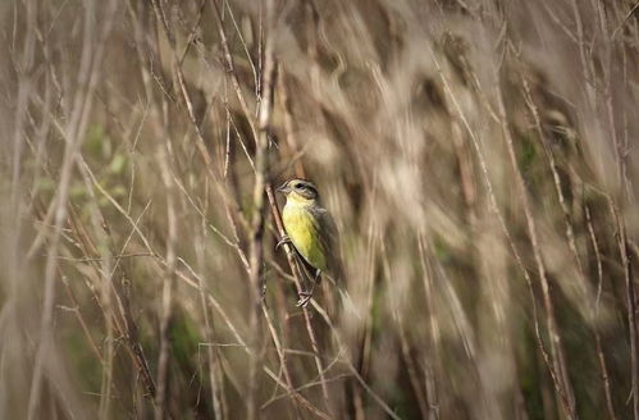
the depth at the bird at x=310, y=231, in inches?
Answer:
Approx. 39.3 inches.
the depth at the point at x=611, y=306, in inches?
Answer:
Approx. 37.6 inches.
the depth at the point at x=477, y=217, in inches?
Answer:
Approx. 36.4 inches.
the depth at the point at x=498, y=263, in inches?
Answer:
Approx. 33.9 inches.
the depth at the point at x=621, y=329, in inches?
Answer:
Approx. 37.4 inches.
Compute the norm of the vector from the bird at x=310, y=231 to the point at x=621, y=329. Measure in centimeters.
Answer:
Approx. 29.6 centimeters.
